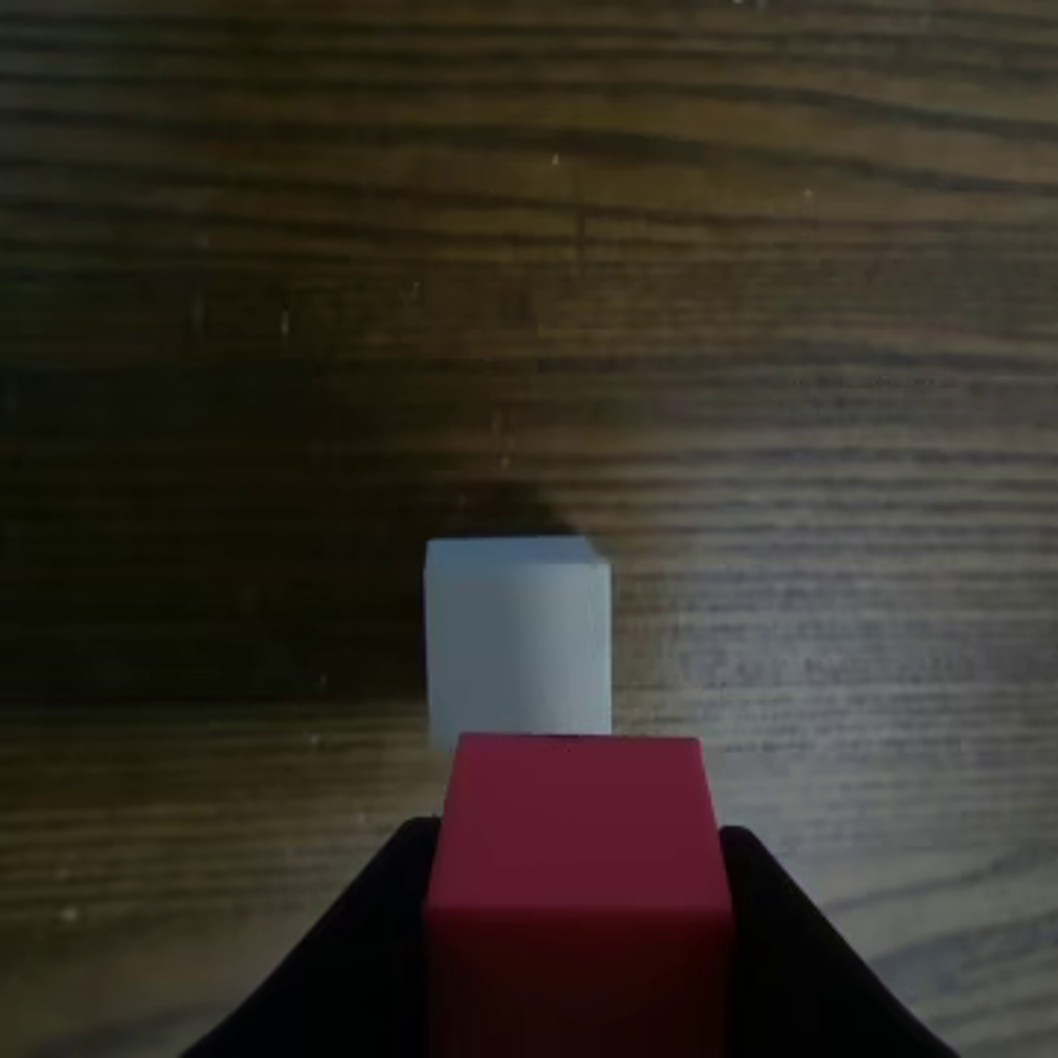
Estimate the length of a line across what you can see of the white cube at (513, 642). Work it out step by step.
True span: about 2.6 cm
Edge pixels: (424, 645), (609, 639)
Span in pixels = sqrt((609 - 424)^2 + (645 - 639)^2) = 185 px
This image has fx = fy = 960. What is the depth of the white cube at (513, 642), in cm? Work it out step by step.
Depth = focal length * true span / span in pixels = 960 * 2.6 / 185 = 13.5 cm
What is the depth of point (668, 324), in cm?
15.5
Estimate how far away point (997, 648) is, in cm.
17.0
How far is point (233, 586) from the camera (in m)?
0.151
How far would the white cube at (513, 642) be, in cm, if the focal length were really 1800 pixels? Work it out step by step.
Depth = focal length * true span / span in pixels = 1800 * 2.6 / 185 = 25.3 cm
